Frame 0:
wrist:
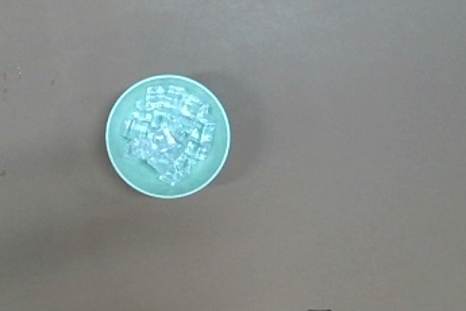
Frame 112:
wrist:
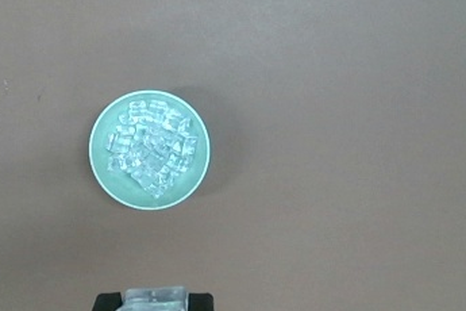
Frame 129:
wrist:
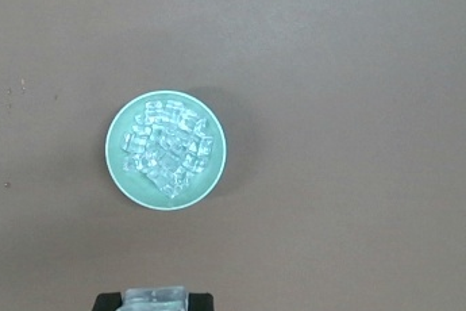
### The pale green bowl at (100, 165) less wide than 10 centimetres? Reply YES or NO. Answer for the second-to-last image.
NO

